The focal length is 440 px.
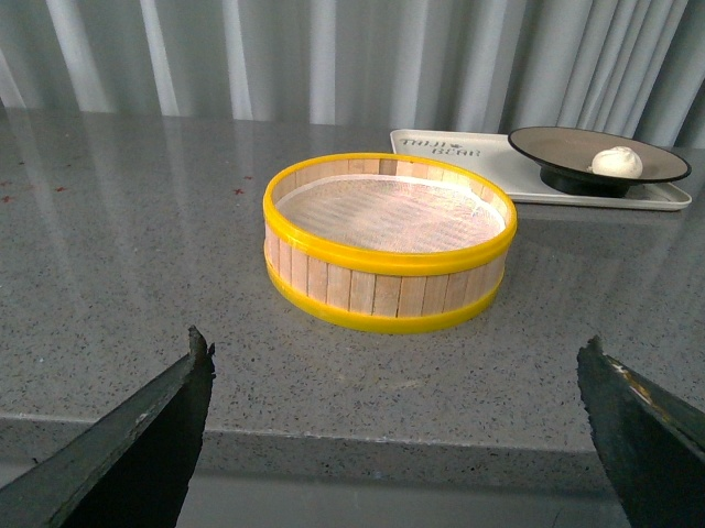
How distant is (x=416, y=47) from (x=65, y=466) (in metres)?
0.80

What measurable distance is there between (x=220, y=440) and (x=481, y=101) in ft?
2.41

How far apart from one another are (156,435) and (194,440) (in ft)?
0.05

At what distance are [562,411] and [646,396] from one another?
0.705 feet

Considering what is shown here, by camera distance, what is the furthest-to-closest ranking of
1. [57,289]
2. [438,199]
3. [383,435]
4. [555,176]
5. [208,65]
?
[208,65] > [555,176] > [438,199] > [57,289] > [383,435]

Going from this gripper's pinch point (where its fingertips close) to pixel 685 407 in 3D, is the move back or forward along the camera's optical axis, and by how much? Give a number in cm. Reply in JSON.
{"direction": "back", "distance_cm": 2.4}

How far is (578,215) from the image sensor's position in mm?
530

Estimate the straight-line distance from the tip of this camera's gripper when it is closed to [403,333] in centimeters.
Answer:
22.6

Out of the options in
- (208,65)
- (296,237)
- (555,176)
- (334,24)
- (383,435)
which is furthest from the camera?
(208,65)

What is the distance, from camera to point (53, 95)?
32.26 inches

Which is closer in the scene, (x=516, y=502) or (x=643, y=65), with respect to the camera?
(x=516, y=502)

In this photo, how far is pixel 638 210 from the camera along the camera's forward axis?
55.3cm

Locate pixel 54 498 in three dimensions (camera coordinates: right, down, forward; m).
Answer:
(-0.040, 0.030, 0.058)

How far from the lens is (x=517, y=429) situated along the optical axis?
25.7cm

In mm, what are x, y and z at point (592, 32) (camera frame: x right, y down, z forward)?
(392, -390, 711)

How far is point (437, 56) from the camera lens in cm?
75.1

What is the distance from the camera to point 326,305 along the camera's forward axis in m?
0.33

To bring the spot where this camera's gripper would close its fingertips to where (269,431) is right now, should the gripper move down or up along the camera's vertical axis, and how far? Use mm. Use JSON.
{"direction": "down", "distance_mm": 70}

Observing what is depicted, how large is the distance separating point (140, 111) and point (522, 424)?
2.833ft

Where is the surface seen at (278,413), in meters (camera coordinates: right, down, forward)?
(-0.044, 0.084, 0.259)

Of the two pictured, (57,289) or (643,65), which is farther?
(643,65)

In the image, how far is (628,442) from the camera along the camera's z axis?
0.08 metres

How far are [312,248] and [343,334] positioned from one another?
67mm

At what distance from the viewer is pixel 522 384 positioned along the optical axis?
288 millimetres

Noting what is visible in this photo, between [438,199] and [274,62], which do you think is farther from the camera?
[274,62]

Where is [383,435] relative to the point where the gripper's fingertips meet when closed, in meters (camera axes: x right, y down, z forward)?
(0.009, 0.072, 0.149)

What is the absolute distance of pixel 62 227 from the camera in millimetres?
437
